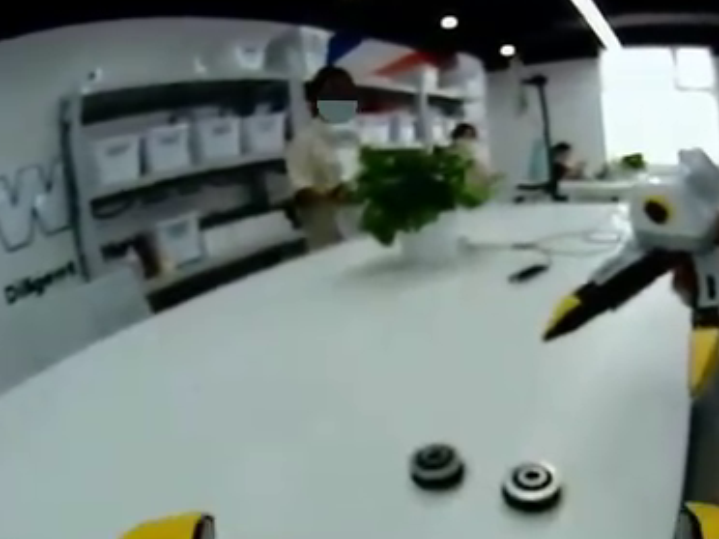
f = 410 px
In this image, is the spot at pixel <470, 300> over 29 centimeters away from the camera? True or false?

true

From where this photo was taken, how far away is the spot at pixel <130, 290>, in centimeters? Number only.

118.4

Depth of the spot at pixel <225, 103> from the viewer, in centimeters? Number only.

264.9

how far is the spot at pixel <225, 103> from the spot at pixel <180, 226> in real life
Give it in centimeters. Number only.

94.3

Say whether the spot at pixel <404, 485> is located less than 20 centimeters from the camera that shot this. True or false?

false

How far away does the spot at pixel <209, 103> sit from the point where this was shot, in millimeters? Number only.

2562

